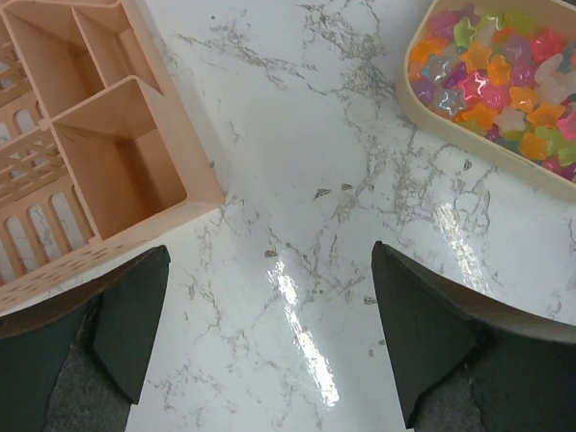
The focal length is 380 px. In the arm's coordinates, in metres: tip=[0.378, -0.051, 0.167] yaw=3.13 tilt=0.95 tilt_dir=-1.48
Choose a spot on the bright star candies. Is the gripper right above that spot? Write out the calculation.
Bright star candies: at (499, 71)
Where the gripper would land: (298, 242)
Offset right in the picture ~ 0.147 m
Offset up in the picture ~ 0.121 m
Picture right, in the arm's axes = (cos(yaw), sin(yaw)) = (cos(3.13), sin(3.13)) = (-1.000, 0.012)
Picture up, in the arm's axes = (-sin(yaw), cos(yaw)) = (-0.012, -1.000)
Move = offset right * picture right + offset up * picture up = 0.147 * (-1.000, 0.012) + 0.121 * (-0.012, -1.000) = (-0.148, -0.119) m
Goal = tip + move = (0.378, -0.051) + (-0.148, -0.119) = (0.230, -0.170) m
Distance to move = sqrt((-0.148)**2 + (-0.119)**2) = 0.190 m
Lined up (within 0.02 m)? 0.190 >= 0.02, so no
